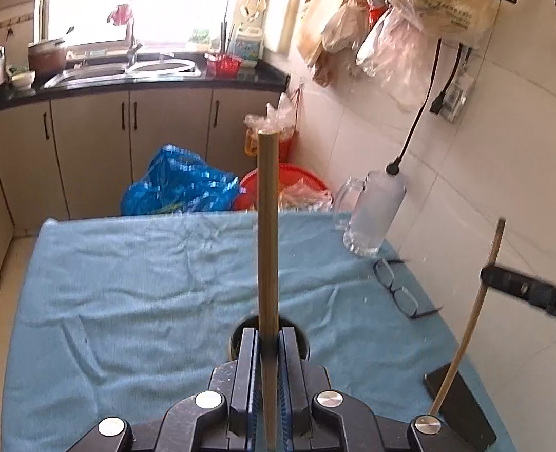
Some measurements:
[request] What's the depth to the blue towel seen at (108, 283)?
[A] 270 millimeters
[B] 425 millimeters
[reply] [B]
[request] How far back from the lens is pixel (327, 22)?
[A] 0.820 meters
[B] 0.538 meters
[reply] [A]
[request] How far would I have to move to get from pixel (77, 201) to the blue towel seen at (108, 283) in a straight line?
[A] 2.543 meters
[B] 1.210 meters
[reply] [B]
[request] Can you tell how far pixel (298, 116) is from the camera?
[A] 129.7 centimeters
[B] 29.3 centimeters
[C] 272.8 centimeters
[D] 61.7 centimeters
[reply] [A]
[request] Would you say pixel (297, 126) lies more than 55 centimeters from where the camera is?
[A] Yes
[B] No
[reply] [A]
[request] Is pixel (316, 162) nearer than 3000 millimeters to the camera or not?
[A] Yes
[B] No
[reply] [A]
